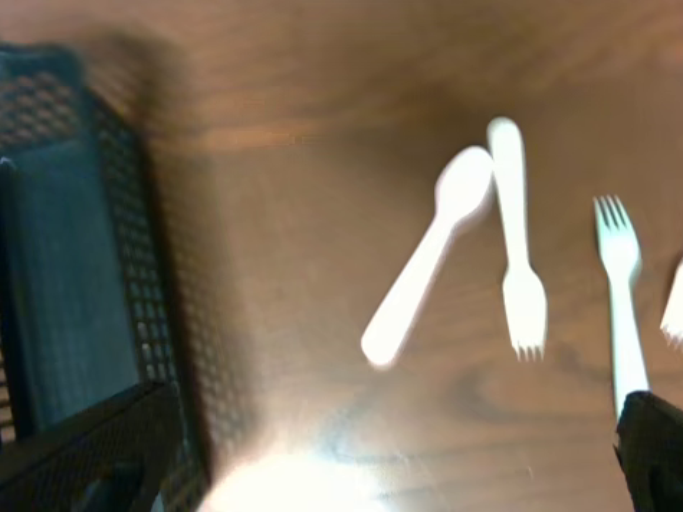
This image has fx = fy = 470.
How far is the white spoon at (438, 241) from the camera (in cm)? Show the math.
Physical size ≈ 16.9 cm
Endpoints: (378, 366), (483, 148)
Apparent size = √((483 − 378)² + (366 − 148)²) = 242 px
Distance from the camera = focal length × physical size ÷ apparent size = 470 × 16.9 ÷ 242 = 32.8 cm
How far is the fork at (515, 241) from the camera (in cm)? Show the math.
Physical size ≈ 17.2 cm
Endpoints: (497, 118), (533, 360)
Apparent size = √((533 − 497)² + (360 − 118)²) = 245 px
Distance from the camera = focal length × physical size ÷ apparent size = 470 × 17.2 ÷ 245 = 33.0 cm
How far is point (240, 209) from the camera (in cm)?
32.8
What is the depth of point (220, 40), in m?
0.345
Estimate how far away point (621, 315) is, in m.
0.318
